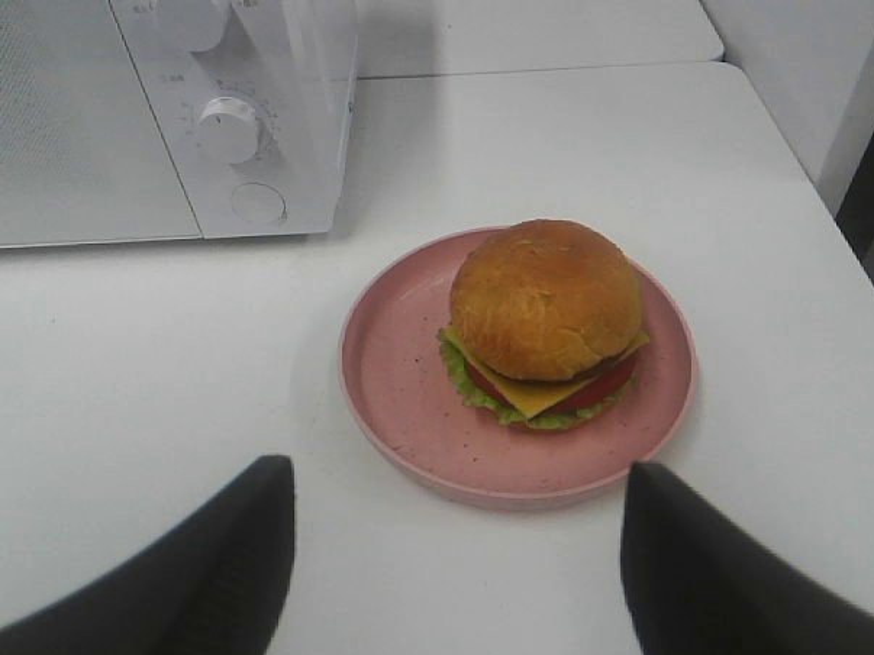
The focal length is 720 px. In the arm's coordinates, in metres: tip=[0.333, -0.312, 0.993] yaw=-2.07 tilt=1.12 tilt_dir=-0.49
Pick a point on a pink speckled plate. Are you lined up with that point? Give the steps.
Pink speckled plate: at (408, 389)
Where the gripper would land if it went straight down: below the picture
Error right in the picture ≈ -0.036 m
Error up in the picture ≈ 0.214 m
Picture right, in the arm's axes = (cos(yaw), sin(yaw)) = (cos(-2.07), sin(-2.07)) = (-0.479, -0.878)
Picture up, in the arm's axes = (-sin(yaw), cos(yaw)) = (0.878, -0.479)
Move = error right × picture right + error up × picture up = -0.036 × (-0.479, -0.878) + 0.214 × (0.878, -0.479) = (0.205, -0.071) m
New position = tip + move = (0.333, -0.312) + (0.205, -0.071) = (0.538, -0.383) m
Length of the move = √(0.205² + (-0.071)²) = 0.217 m
Lined up (within 0.02 m)? 0.217 ≥ 0.02, so no
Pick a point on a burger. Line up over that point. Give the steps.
Burger: at (547, 320)
Where the gripper would land if it went straight down: below the picture
Error right in the picture ≈ 0.037 m
Error up in the picture ≈ 0.187 m
Picture right, in the arm's axes = (cos(yaw), sin(yaw)) = (cos(-2.07), sin(-2.07)) = (-0.479, -0.878)
Picture up, in the arm's axes = (-sin(yaw), cos(yaw)) = (0.878, -0.479)
Move = error right × picture right + error up × picture up = 0.037 × (-0.479, -0.878) + 0.187 × (0.878, -0.479) = (0.146, -0.122) m
New position = tip + move = (0.333, -0.312) + (0.146, -0.122) = (0.479, -0.434) m
Length of the move = √(0.146² + (-0.122)²) = 0.190 m
Lined up to begin with (within 0.02 m)? 0.190 ≥ 0.02, so no
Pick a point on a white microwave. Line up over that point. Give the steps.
White microwave: at (132, 118)
Where the gripper would land if it went straight down: below the picture
Error right in the picture ≈ -0.197 m
Error up in the picture ≈ 0.338 m
Picture right, in the arm's axes = (cos(yaw), sin(yaw)) = (cos(-2.07), sin(-2.07)) = (-0.479, -0.878)
Picture up, in the arm's axes = (-sin(yaw), cos(yaw)) = (0.878, -0.479)
Move = error right × picture right + error up × picture up = -0.197 × (-0.479, -0.878) + 0.338 × (0.878, -0.479) = (0.391, 0.011) m
New position = tip + move = (0.333, -0.312) + (0.391, 0.011) = (0.724, -0.301) m
Length of the move = √(0.391² + 0.011²) = 0.391 m
Lined up to begin with (within 0.02 m)? 0.391 ≥ 0.02, so no
